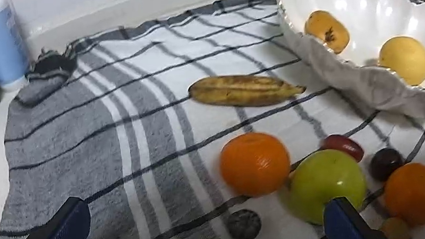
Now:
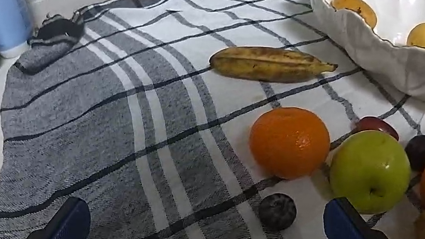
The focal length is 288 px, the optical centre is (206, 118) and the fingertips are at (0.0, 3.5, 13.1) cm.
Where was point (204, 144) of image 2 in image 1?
[182, 167]
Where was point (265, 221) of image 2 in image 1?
[233, 233]
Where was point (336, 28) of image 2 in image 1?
[304, 51]
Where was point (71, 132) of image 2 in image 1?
[68, 160]
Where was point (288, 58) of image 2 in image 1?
[258, 84]
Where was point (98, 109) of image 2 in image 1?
[90, 139]
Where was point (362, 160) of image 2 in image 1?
[316, 179]
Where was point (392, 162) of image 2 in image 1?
[345, 178]
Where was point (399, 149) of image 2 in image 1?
[356, 165]
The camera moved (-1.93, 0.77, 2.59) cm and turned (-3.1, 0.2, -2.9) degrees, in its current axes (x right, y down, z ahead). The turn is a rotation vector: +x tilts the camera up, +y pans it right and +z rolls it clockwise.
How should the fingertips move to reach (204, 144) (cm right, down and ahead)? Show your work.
Match in image 1: (182, 167)
Lens distortion: small
With the camera's turn undone = (182, 167) rotated by (3.1, -0.2, 2.9) degrees = (179, 150)
Disparity in x = 179 − 204 = -25 px
Pixels from centre = 179 − 206 = -27 px
Depth = (focal length × move right − pixels from centre × move ahead) / disparity = (288 × (-1.93) − (-27) × 2.59) / (-25) = (-555.84 − (-69.93)) / (-25) = -485.91 / (-25) = 19.4 cm
Right of the camera = (x − centre x) × depth / focal length = (204 − 206) × 19.4 / 288 = -0.1 cm
Down from the camera = (y − centre y) × depth / focal length = (144 − 118) × 19.4 / 288 = 1.8 cm
From the fingertips = (right, down, depth) − fingertips = (-0.1, 1.8, 19.4) − (0.0, 3.5, 13.1) = (-0.1, -1.7, 6.3) cm
Between the fingers? no
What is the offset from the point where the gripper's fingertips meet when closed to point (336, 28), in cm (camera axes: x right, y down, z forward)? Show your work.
Match in image 1: (304, 51)
Lens distortion: too large to triangulate
Depth ≈ 22.1 cm
Right of the camera ≈ 11.1 cm
Down from the camera ≈ -7.7 cm
From the fingertips = (right, down, depth) − fingertips = (11.1, -7.7, 22.1) − (0.0, 3.5, 13.1) = (11.1, -11.2, 9.0) cm
Between the fingers? no
